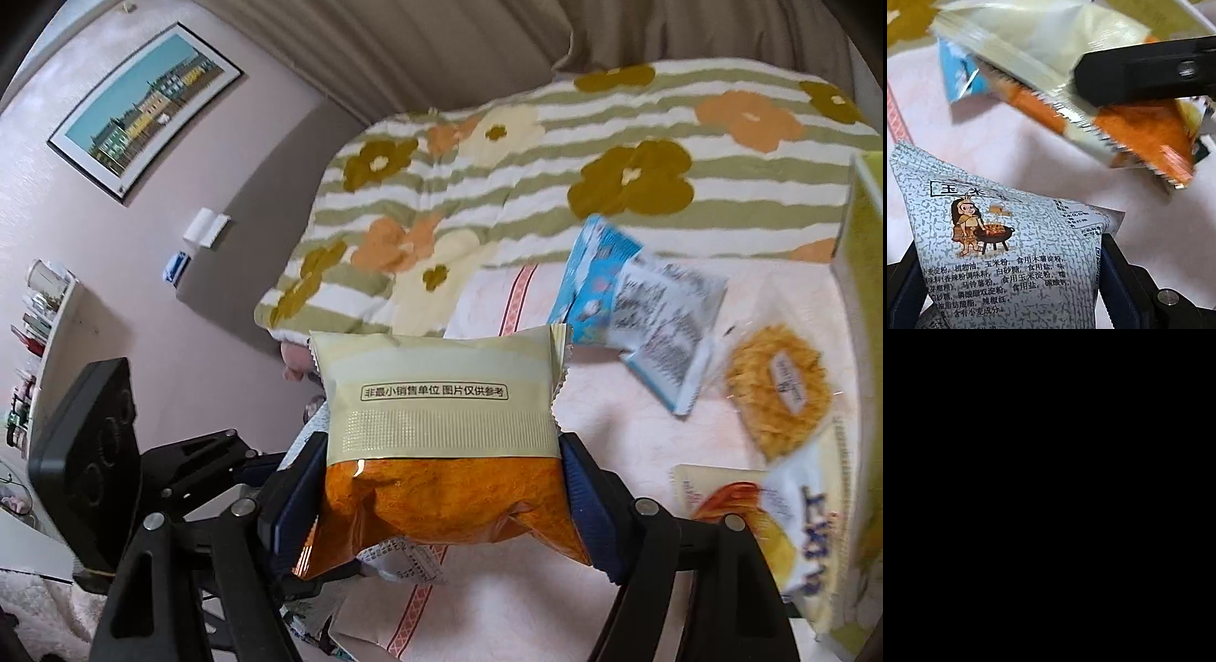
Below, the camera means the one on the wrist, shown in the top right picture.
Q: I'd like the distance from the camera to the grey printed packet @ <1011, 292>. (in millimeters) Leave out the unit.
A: 85
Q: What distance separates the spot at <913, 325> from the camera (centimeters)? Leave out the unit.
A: 7.6
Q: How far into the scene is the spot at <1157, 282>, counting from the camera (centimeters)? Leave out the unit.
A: 27.4
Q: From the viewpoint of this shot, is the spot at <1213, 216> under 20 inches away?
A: Yes.
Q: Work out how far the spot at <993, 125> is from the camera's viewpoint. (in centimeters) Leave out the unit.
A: 30.9
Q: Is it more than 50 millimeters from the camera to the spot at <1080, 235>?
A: Yes.
